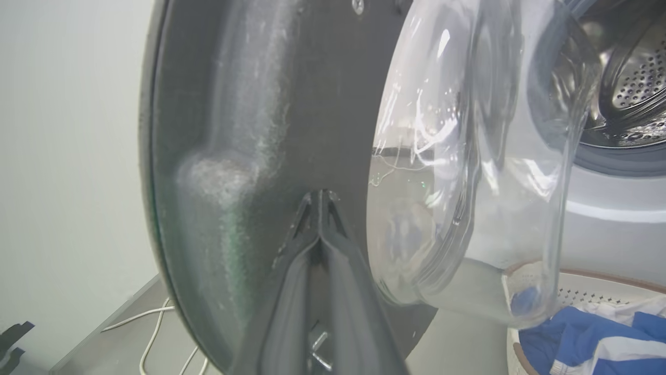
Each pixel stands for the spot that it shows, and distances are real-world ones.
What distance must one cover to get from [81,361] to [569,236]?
1229mm

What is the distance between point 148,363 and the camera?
632 mm

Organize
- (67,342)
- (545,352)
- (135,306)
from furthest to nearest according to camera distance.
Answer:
(135,306), (67,342), (545,352)

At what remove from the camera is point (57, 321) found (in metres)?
0.608

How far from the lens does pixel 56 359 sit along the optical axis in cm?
60.6

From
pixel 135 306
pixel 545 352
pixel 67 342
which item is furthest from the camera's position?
pixel 135 306

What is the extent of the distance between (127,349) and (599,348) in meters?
1.049

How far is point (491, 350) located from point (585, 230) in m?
0.296

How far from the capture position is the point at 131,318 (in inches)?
29.93

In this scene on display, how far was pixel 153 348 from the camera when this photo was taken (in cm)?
66.4

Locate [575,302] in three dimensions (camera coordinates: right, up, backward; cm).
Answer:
(47.3, -23.9, -46.4)

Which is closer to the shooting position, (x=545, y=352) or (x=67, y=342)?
(x=545, y=352)

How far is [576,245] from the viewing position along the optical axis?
1.567 feet

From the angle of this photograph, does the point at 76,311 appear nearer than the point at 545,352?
No

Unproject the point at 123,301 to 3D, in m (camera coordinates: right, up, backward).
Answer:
(-0.646, -0.383, -0.767)

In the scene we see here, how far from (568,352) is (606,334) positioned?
84 millimetres

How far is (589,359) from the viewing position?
0.358 m

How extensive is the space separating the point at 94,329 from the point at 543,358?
1106 mm

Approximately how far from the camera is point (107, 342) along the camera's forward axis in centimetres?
69.2

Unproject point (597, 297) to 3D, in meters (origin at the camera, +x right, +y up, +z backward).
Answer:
(0.494, -0.221, -0.441)

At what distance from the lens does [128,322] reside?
0.747m

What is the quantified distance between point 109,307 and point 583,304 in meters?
1.191
